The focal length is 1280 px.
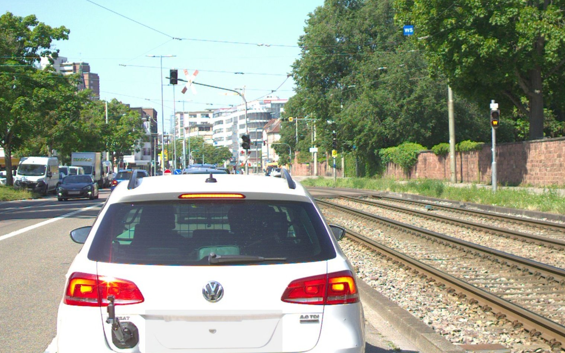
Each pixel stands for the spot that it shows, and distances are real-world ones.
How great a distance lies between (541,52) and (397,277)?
43766 millimetres

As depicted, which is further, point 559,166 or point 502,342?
point 559,166

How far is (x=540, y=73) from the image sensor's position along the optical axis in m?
58.7

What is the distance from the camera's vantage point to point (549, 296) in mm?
14594

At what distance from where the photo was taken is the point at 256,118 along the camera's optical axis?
64620mm

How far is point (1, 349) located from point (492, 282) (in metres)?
7.64

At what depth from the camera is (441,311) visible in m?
12.8

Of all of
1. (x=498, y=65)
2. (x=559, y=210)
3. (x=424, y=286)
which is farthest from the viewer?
(x=498, y=65)

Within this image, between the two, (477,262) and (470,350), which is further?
(477,262)

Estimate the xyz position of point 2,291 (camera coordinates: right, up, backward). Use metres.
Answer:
(-3.29, -1.35, -14.94)

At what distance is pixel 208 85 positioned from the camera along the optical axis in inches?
2550

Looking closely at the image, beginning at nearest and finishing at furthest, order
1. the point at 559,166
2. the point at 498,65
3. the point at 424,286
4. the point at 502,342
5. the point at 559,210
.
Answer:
the point at 502,342 < the point at 424,286 < the point at 559,210 < the point at 559,166 < the point at 498,65

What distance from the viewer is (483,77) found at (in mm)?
55851

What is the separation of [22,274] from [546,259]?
25.9 ft

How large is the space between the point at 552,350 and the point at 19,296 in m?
6.60

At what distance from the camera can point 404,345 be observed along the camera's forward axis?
35.2 feet

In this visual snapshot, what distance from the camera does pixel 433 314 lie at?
12.2m

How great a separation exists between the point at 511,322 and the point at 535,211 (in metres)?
21.6

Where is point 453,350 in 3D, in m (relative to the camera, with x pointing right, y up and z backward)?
(1.28, -1.30, -9.61)

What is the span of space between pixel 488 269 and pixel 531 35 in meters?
36.2

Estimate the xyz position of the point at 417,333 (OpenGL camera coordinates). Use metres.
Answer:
(1.16, -1.34, -11.00)

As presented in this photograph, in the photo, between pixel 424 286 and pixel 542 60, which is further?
pixel 542 60

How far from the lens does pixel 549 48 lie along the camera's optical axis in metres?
57.8
